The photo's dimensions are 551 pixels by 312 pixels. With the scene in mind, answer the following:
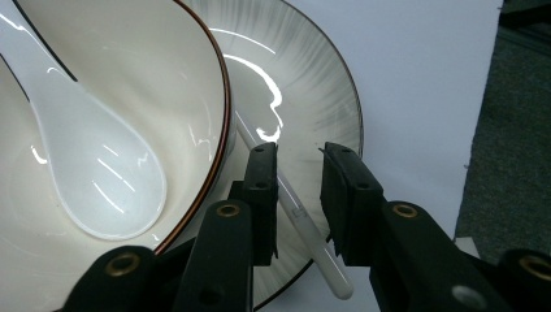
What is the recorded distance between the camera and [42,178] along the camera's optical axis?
125 mm

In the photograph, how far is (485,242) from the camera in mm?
765

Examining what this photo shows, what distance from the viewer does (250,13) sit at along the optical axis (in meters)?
0.159

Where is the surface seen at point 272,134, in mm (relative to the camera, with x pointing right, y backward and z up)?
(-1, -148, 11)

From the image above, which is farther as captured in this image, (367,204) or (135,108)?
(135,108)

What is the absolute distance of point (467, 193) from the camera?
2.641 ft

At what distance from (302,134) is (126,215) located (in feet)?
0.291

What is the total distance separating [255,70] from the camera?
159 mm

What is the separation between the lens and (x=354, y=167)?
0.085 m

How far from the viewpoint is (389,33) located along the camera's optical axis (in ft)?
0.612

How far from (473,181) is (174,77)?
0.936 m

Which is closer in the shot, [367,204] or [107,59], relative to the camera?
[367,204]

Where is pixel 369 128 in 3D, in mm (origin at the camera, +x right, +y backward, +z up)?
(55, -164, 16)

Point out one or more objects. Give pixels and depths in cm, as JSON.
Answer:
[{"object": "white spoon", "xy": [98, 176], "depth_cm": 12.0}, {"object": "grey plate", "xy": [311, 83], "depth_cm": 14.8}, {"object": "cream bowl", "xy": [163, 72], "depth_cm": 12.6}]

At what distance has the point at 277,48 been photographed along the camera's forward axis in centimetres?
15.7

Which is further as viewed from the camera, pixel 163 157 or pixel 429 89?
pixel 429 89

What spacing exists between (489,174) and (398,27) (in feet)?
2.785

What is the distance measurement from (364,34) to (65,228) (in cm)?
19.8
